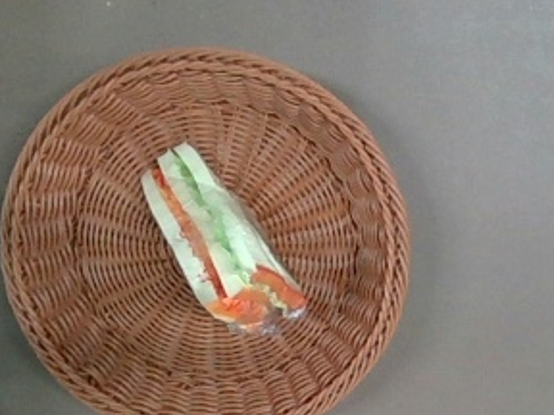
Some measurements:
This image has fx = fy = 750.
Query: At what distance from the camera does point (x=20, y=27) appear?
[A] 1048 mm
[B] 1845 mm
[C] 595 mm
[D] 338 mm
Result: [C] 595 mm
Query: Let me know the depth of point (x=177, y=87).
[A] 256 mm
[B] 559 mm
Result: [B] 559 mm
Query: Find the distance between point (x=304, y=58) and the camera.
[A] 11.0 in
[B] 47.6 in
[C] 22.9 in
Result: [C] 22.9 in
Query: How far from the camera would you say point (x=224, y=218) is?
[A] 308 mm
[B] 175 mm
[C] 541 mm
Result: [C] 541 mm
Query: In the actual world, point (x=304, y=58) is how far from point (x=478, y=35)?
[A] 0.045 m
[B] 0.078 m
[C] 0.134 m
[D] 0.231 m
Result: [C] 0.134 m
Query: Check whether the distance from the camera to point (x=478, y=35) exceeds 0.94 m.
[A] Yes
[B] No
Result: [B] No
